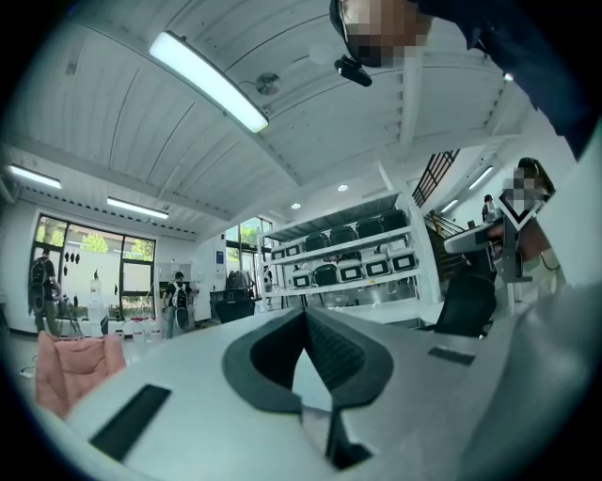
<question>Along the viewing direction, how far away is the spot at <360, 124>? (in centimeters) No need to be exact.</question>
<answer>151</answer>
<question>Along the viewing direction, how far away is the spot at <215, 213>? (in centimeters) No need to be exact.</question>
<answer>284</answer>
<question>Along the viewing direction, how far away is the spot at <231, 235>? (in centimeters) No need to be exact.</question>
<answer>528</answer>
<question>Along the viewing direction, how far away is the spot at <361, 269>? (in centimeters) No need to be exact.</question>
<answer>152</answer>
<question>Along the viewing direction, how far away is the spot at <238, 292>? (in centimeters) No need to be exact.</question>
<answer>157</answer>
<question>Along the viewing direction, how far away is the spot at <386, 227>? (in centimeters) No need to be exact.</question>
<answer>140</answer>
